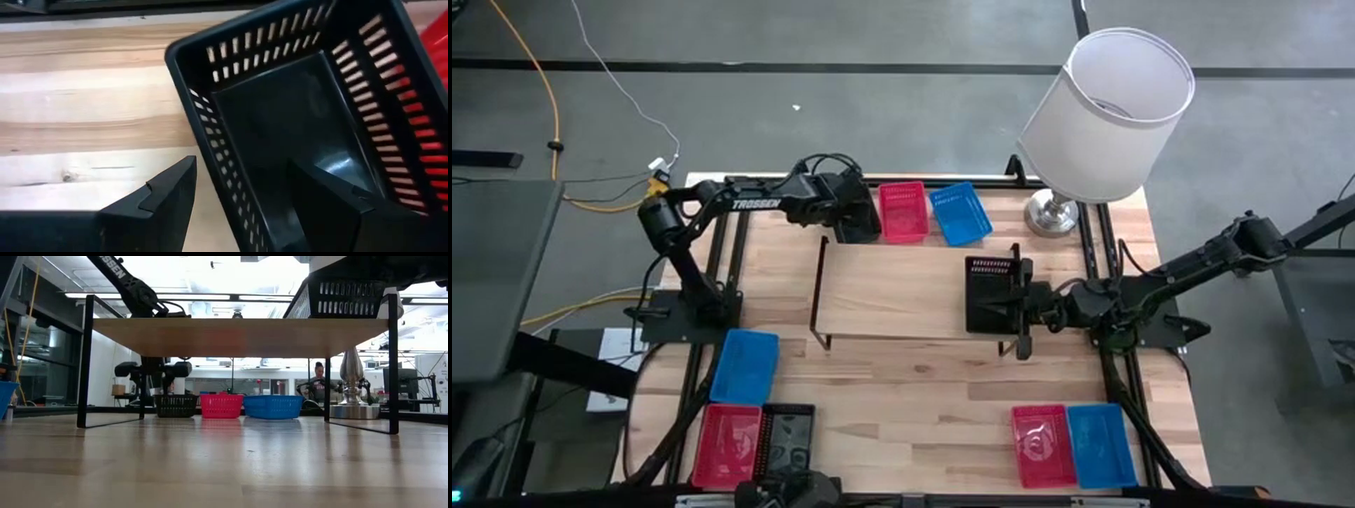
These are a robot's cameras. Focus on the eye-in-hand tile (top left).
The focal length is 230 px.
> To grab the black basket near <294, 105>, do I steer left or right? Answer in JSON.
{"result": "right"}
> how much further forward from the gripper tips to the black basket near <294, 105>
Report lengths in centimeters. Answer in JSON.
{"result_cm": 5.8}
